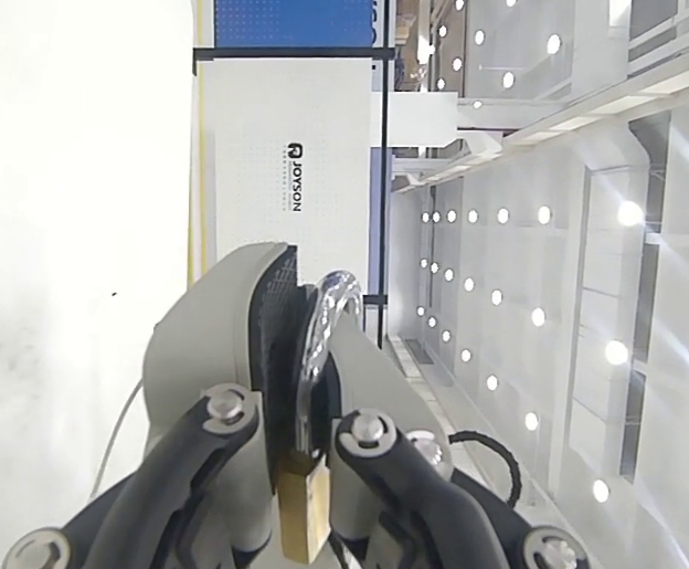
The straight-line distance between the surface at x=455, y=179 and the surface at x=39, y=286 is 661 cm.
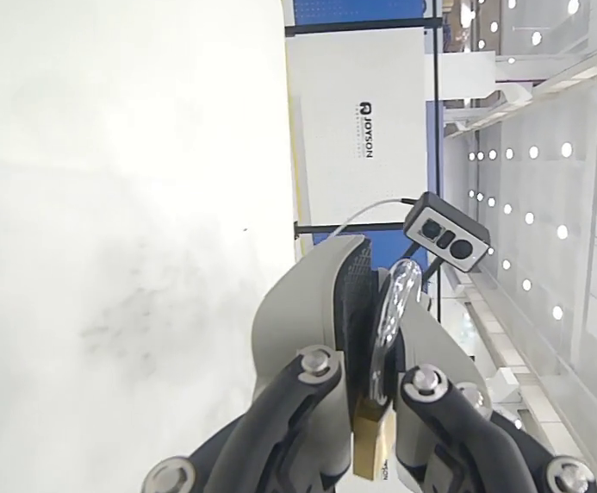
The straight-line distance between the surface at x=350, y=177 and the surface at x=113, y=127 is 294 cm.
